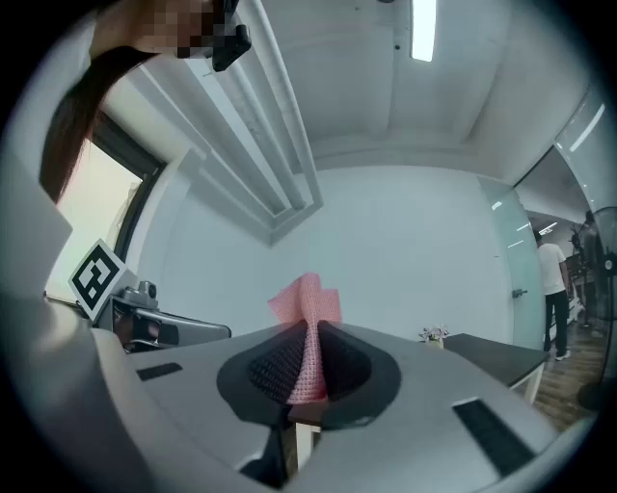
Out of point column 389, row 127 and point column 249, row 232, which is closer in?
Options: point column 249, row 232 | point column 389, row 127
point column 249, row 232
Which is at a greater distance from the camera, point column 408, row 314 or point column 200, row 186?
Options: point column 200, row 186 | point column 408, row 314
point column 408, row 314
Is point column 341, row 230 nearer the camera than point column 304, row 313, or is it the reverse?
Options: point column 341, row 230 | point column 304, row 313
point column 304, row 313
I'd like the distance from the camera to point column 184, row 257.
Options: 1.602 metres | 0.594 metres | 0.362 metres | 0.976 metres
0.594 metres
